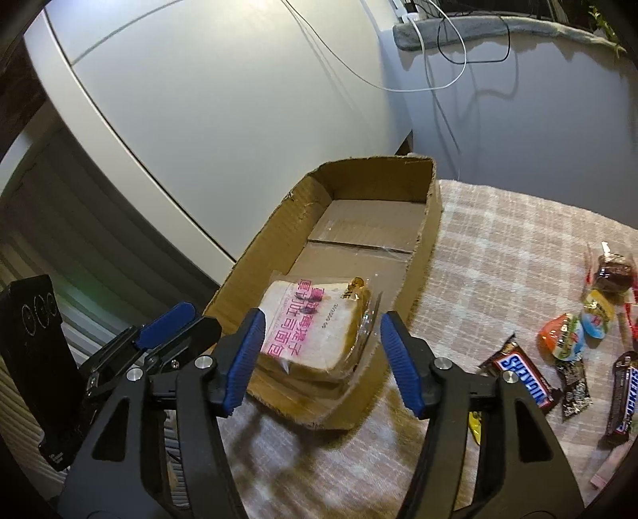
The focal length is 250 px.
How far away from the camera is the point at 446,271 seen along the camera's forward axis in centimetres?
20.8

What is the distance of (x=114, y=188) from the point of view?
190 millimetres

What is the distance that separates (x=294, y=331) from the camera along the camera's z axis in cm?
19.2

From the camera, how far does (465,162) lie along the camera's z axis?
0.61 metres

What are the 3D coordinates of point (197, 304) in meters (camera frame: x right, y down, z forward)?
(-0.242, 0.103, 0.432)

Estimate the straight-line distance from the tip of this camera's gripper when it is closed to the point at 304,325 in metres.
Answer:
0.07

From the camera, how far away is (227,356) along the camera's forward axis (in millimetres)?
81

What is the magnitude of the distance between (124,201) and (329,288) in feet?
0.80

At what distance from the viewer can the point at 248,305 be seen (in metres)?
0.26

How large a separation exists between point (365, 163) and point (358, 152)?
0.786 feet

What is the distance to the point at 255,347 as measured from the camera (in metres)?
0.10

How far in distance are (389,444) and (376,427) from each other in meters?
0.02

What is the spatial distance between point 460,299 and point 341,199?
8.40 inches

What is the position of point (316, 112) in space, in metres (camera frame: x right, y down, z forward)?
(-0.007, -0.244, 0.382)

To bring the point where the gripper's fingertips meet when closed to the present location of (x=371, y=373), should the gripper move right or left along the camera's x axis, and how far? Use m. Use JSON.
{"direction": "right", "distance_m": 0.031}

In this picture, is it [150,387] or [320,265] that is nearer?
[150,387]

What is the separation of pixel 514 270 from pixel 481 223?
66 millimetres

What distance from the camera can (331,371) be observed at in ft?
0.53

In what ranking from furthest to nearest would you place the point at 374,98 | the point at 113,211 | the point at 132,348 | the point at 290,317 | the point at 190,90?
the point at 374,98
the point at 113,211
the point at 190,90
the point at 290,317
the point at 132,348

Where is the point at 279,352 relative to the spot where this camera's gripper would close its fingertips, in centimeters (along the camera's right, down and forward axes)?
(-3.4, 4.4, 5.4)

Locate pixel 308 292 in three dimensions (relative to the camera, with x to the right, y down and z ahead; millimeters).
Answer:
(-11, 35, 215)

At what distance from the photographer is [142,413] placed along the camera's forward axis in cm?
4.6

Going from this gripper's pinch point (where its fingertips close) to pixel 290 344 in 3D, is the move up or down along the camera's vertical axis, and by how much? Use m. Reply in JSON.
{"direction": "down", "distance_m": 0.037}

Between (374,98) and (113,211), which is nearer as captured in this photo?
(113,211)

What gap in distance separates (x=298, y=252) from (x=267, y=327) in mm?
123

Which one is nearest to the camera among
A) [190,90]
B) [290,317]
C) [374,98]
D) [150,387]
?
[150,387]

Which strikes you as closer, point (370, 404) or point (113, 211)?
point (370, 404)
